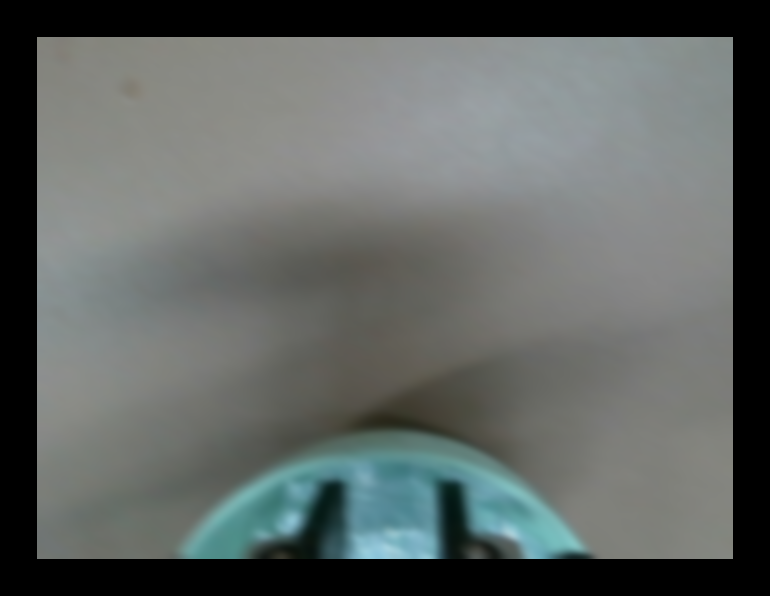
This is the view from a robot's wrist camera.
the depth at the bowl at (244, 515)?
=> Roughly 17.3cm
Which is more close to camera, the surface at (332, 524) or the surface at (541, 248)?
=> The surface at (332, 524)
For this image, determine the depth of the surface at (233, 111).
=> Roughly 18.5cm
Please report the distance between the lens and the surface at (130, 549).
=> Roughly 22.1cm
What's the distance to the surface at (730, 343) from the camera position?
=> Roughly 18.4cm
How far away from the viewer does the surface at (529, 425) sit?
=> Roughly 19.6cm
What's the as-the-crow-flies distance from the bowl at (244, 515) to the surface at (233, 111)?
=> Roughly 13.3cm
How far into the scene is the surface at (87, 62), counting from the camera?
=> Roughly 18.6cm
